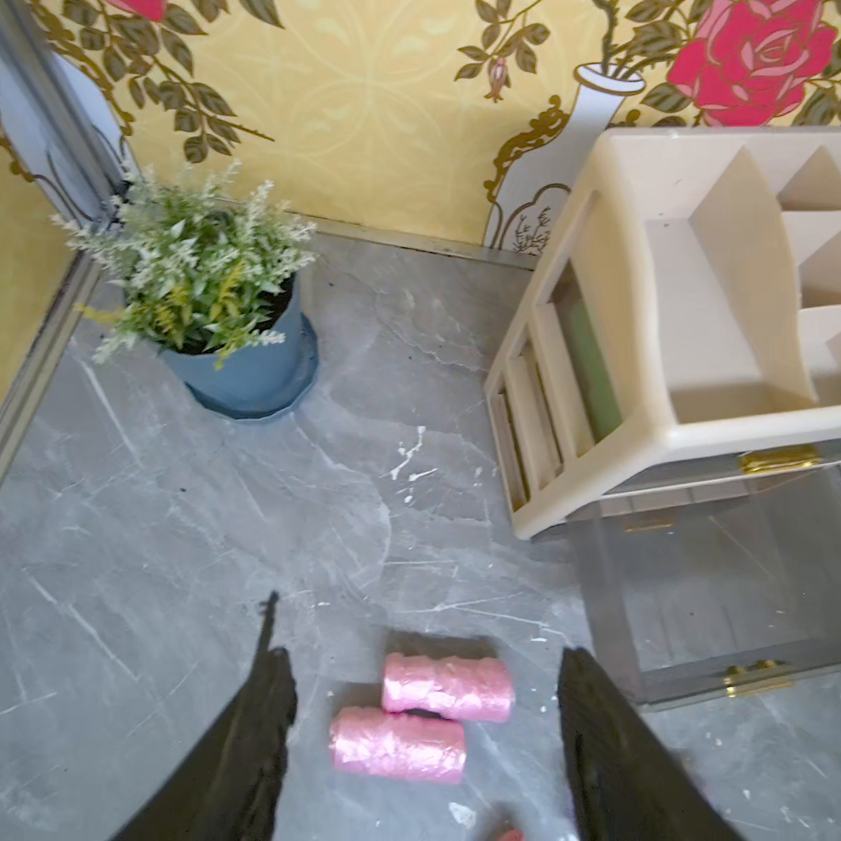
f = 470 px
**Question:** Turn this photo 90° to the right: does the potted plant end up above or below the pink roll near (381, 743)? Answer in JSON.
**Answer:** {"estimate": "above"}

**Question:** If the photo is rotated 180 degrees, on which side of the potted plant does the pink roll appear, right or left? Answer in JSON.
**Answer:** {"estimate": "left"}

